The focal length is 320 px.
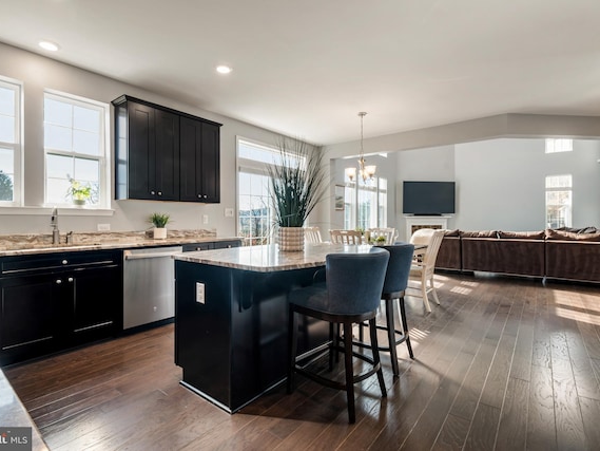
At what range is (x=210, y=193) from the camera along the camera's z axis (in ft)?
14.4

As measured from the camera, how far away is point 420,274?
14.1 feet

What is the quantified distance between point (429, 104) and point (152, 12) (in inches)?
136

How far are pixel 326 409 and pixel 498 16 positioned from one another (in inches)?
125

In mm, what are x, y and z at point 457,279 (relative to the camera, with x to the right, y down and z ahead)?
(3004, 1028, 6137)

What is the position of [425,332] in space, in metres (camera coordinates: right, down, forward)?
(1.31, 1.11, 3.35)

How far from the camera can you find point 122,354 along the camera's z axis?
9.06ft

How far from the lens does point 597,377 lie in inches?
94.7

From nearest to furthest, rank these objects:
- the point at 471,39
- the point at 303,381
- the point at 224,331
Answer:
1. the point at 224,331
2. the point at 303,381
3. the point at 471,39

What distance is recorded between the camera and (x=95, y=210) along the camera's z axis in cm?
343

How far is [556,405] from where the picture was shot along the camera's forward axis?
6.73 ft

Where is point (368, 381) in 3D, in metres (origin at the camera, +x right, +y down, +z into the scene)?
(0.50, 1.14, 2.33)

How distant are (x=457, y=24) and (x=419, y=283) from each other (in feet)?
12.4

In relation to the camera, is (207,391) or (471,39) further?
(471,39)

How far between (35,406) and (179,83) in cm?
333

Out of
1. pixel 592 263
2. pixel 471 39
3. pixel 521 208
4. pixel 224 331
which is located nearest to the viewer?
pixel 224 331

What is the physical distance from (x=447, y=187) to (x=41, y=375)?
34.8 ft

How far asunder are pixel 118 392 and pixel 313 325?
1.48 metres

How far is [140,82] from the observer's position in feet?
12.2

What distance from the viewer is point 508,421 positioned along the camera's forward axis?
6.16 ft

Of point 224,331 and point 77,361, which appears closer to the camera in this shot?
point 224,331

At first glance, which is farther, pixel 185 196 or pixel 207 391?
pixel 185 196

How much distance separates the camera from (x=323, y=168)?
22.5ft
